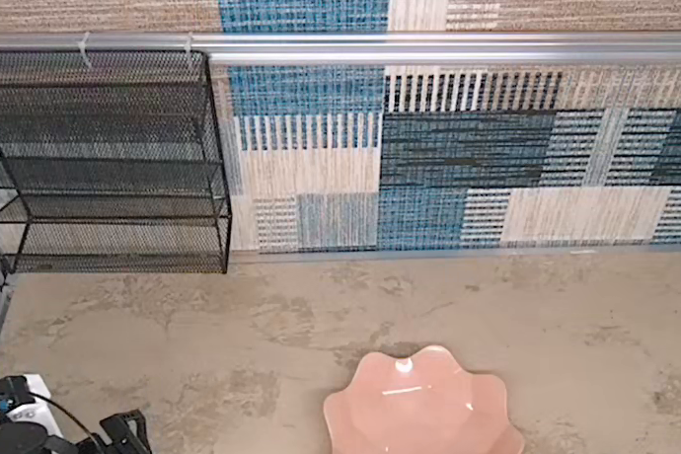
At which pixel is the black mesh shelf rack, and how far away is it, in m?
(73, 161), 1.132 m
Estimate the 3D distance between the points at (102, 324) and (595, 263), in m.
0.800
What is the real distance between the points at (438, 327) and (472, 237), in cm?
19.4
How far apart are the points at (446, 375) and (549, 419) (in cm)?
15.4
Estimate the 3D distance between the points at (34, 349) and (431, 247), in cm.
66.0
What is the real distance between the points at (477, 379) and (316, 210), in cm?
38.7
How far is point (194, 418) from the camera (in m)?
1.041
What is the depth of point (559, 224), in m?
1.246
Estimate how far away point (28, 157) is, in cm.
111.9
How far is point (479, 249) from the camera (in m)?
1.279
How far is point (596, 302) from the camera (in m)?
1.176
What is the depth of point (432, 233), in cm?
125.5
